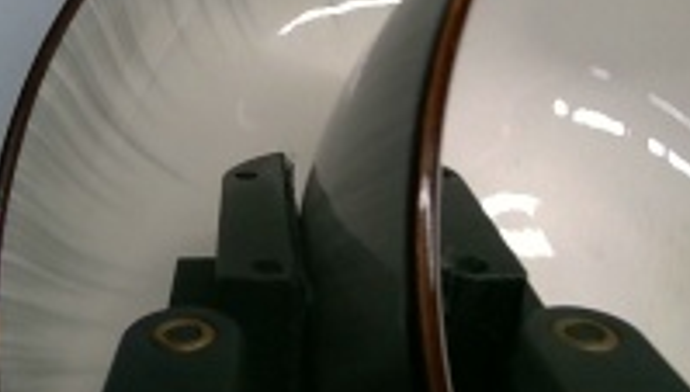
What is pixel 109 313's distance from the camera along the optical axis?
0.102 meters

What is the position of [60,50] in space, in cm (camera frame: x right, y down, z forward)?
(-3.5, -1.8, 9.0)

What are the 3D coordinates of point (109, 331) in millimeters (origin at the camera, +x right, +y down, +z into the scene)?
(-33, 19, 102)

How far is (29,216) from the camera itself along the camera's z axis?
8.5cm

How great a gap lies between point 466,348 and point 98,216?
5.3cm

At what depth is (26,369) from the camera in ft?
0.269

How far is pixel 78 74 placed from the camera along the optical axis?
93 mm

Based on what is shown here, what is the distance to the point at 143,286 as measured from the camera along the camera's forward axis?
0.109 meters

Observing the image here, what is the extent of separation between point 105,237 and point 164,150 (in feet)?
0.060

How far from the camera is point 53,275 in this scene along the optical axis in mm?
91

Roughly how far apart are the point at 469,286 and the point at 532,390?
0.012 m

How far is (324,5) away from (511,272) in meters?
0.077

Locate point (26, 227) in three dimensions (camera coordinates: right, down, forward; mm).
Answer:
(-37, 4, 85)

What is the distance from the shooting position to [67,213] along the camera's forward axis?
0.094 m

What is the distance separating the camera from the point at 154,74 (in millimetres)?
110

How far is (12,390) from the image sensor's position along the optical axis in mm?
79
